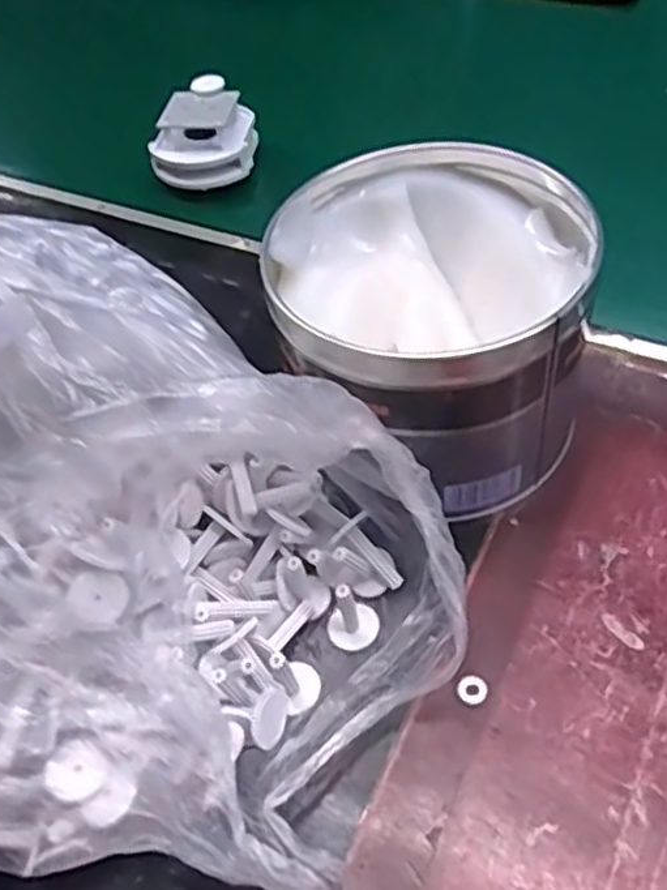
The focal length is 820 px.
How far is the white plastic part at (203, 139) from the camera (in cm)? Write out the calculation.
Edge pixels: (204, 73), (204, 191)
True size ≈ 7.5 cm
Apparent size = 191 - 73 = 118 px
Depth = focal length × true size / apparent size = 820 × 7.5 / 118 = 52.1 cm
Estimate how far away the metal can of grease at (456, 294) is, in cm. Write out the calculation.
Edge pixels: (449, 141), (449, 521)
True size ≈ 16.0 cm
Apparent size = 521 - 141 = 380 px
Depth = focal length × true size / apparent size = 820 × 16.0 / 380 = 34.5 cm
